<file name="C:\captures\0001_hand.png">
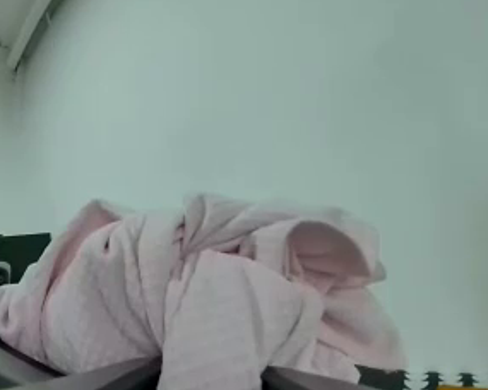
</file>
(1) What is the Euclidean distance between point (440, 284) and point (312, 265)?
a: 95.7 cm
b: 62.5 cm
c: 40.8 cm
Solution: c: 40.8 cm
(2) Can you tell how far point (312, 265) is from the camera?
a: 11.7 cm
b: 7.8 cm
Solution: a: 11.7 cm
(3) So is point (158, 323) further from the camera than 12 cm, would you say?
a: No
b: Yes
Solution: a: No
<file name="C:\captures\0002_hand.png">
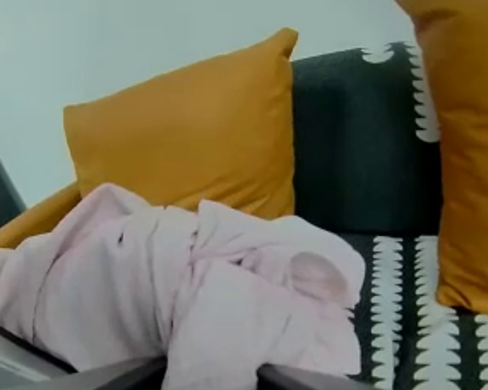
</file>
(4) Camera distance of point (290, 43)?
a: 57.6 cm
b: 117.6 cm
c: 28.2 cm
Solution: c: 28.2 cm
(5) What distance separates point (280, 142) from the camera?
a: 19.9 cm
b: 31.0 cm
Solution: b: 31.0 cm
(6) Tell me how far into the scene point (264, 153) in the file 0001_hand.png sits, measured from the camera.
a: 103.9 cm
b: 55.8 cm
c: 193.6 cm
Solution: b: 55.8 cm
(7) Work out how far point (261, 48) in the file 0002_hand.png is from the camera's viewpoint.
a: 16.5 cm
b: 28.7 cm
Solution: b: 28.7 cm
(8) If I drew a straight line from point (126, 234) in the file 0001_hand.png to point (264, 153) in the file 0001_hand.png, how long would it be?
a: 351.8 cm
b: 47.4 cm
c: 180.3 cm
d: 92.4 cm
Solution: b: 47.4 cm
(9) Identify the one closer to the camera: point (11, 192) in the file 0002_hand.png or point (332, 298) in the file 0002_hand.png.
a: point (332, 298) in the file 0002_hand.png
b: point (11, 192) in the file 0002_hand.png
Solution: a: point (332, 298) in the file 0002_hand.png
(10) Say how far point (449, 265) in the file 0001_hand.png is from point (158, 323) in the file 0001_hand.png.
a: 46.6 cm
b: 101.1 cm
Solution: a: 46.6 cm
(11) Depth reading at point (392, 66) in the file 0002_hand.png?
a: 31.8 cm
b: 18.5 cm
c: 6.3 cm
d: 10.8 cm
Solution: a: 31.8 cm
